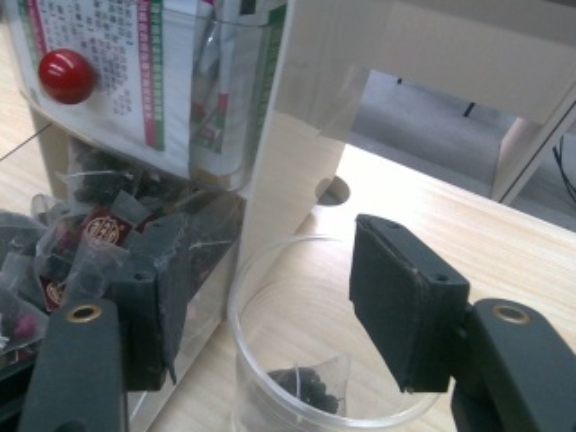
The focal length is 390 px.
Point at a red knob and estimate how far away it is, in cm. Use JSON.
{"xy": [65, 71], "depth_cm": 12.3}
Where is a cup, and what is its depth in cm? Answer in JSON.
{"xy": [315, 384], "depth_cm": 16.5}
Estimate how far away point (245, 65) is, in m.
0.119
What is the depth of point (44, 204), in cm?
19.4
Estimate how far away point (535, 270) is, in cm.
28.6
